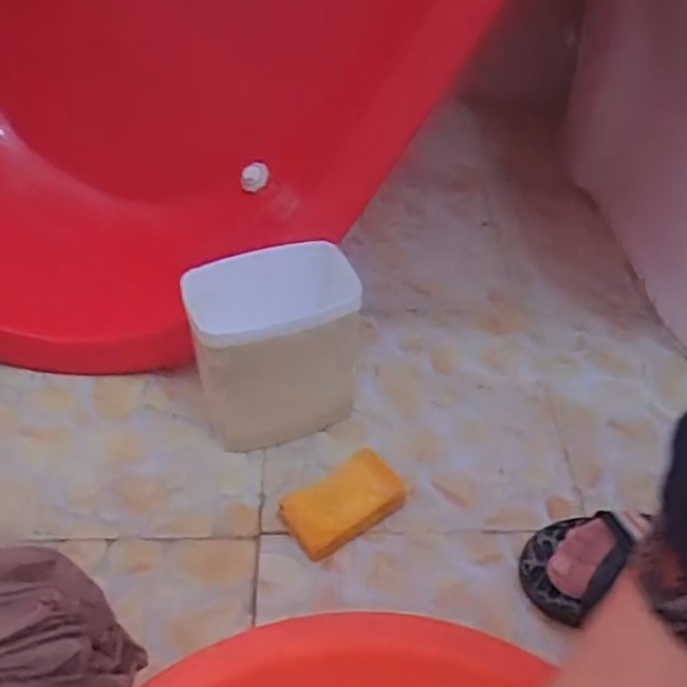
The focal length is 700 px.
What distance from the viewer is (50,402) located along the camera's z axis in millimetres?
713

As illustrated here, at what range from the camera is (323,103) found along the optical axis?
0.697m

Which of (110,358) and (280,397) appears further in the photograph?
(110,358)

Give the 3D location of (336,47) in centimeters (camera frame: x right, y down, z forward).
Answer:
(-0.5, -23.4, 55.5)

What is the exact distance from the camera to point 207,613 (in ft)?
1.874

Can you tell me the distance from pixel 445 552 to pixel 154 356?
0.355 metres

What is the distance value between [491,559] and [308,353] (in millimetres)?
239

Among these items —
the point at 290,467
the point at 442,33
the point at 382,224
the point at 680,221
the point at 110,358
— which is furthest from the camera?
the point at 680,221

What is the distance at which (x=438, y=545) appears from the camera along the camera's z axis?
0.621 meters

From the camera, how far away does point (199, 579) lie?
23.26 inches

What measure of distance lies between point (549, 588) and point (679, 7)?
62.3 cm

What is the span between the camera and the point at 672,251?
104.7cm

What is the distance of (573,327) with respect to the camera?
2.669ft

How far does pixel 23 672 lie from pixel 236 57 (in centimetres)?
51.1

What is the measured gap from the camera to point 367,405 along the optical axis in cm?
70.3

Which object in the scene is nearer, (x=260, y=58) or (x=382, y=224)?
(x=260, y=58)

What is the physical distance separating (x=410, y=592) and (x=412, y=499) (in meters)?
0.090

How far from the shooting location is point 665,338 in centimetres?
81.0

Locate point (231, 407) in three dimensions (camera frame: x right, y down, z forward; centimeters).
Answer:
(-10.1, 5.8, 63.4)

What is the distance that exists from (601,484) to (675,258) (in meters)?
0.542

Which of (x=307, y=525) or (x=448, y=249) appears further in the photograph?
(x=448, y=249)

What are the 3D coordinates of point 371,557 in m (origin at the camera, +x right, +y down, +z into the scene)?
(0.024, 0.186, 0.612)

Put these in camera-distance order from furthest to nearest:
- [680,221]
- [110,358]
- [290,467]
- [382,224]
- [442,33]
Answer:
1. [680,221]
2. [382,224]
3. [110,358]
4. [290,467]
5. [442,33]
